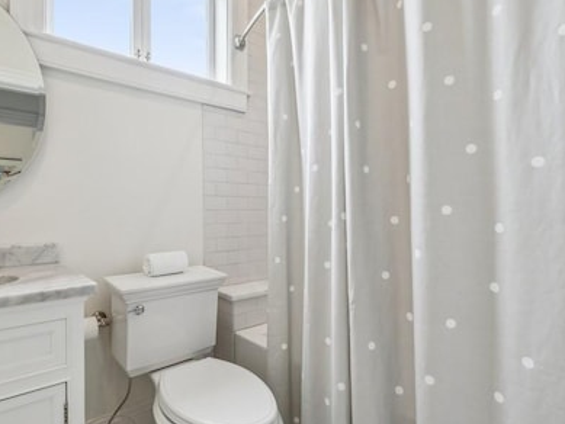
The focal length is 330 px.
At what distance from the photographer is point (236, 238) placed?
187 cm

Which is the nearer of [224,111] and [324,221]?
[324,221]

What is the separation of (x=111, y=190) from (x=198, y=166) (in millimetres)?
468

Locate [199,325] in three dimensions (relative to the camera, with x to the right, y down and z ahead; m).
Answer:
(-0.38, 0.51, 1.41)

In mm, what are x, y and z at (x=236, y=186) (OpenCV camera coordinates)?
(-292, -148, 1878)

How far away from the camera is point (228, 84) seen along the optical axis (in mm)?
1824

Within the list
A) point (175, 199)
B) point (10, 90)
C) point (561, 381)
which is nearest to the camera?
point (561, 381)

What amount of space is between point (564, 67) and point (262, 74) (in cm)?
157

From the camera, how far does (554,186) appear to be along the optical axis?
2.50 feet

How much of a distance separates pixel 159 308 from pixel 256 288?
0.61 meters

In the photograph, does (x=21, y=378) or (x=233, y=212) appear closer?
(x=21, y=378)

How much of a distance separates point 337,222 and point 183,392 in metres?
0.79

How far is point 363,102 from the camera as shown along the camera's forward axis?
1.06 metres

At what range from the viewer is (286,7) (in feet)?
4.40

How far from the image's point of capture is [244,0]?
1915 mm

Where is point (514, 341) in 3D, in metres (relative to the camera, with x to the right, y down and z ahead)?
(0.50, 0.29, 0.81)

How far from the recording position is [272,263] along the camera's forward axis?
1342 millimetres

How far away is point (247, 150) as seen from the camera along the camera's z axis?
6.36 ft

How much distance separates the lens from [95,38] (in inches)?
56.5

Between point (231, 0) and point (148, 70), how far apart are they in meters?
0.75

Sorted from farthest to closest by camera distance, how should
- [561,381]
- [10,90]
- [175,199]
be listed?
1. [175,199]
2. [10,90]
3. [561,381]

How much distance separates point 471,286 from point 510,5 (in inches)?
25.4

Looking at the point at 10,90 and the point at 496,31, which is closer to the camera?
the point at 496,31
